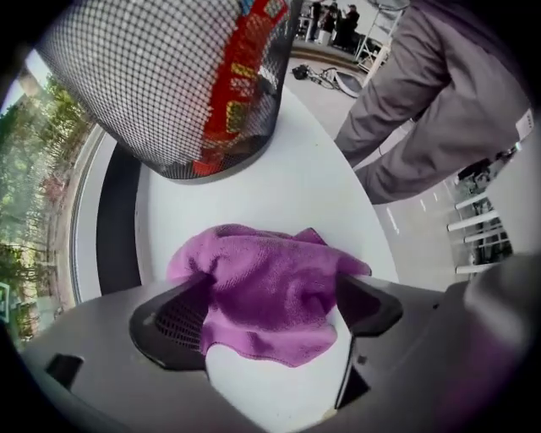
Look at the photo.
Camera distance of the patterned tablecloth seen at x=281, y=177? I can't answer that: there isn't a patterned tablecloth in the photo.
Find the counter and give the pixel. x=296, y=185
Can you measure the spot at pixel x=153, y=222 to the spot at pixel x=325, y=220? 23.9 centimetres.
